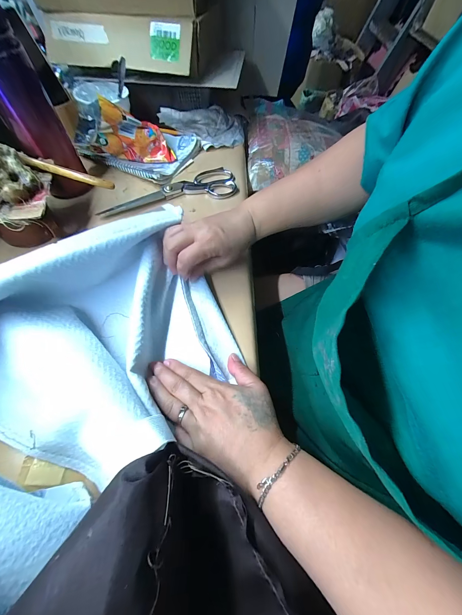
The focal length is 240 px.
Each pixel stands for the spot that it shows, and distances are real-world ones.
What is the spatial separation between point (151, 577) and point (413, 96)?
15.49 inches

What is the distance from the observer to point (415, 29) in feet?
5.250

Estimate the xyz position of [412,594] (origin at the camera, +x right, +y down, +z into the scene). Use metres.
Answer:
(0.095, 0.151, 0.125)

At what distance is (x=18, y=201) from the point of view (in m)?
0.295

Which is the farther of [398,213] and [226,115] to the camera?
[226,115]

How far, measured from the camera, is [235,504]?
0.177 metres

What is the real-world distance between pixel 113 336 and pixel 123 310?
0.036 meters

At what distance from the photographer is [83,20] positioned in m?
0.378

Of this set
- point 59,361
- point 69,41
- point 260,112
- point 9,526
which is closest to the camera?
point 9,526

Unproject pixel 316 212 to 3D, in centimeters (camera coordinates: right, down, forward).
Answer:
(10.4, -11.7, 29.0)

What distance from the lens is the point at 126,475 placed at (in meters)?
0.160

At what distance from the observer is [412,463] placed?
0.138 metres

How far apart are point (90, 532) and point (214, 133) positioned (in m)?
0.621

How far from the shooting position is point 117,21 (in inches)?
14.67

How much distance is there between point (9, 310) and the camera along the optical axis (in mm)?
239

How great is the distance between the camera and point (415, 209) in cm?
14.6

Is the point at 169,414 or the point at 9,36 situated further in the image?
the point at 9,36

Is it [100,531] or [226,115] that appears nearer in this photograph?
[100,531]

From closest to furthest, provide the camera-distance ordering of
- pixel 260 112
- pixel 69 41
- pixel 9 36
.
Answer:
pixel 9 36
pixel 69 41
pixel 260 112

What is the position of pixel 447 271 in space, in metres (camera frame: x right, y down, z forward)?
(0.130, -0.022, 0.143)

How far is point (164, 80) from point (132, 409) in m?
0.535

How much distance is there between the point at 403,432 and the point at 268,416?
0.341ft

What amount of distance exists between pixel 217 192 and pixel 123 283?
236 millimetres
